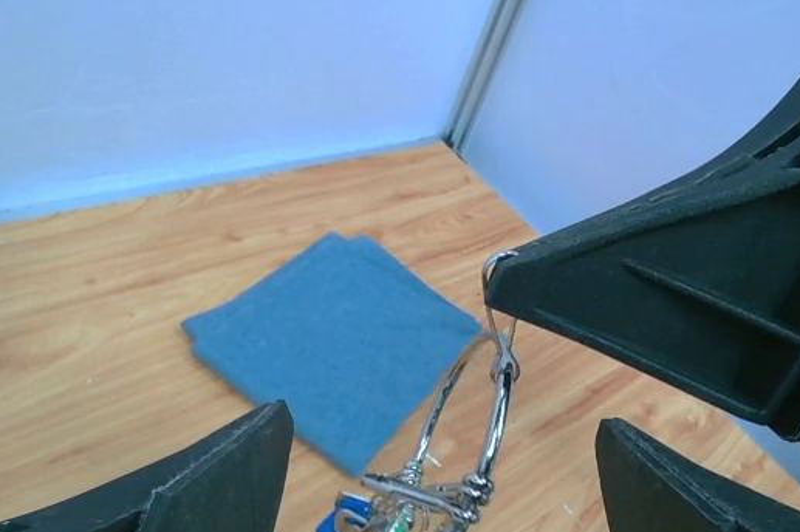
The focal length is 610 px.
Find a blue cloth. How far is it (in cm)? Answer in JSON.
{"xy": [342, 336], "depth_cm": 59.8}
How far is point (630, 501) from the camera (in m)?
0.118
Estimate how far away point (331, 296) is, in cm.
62.9
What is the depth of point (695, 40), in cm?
68.1
